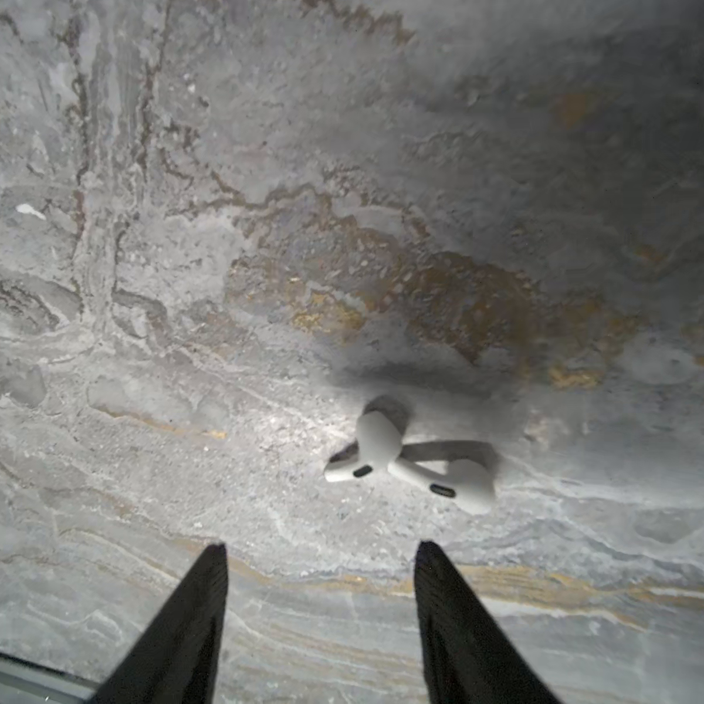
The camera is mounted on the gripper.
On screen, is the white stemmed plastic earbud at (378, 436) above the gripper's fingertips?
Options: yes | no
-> yes
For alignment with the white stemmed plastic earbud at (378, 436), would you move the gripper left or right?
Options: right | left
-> right
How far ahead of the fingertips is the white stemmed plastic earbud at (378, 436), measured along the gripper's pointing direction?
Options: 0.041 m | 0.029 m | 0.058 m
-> 0.041 m
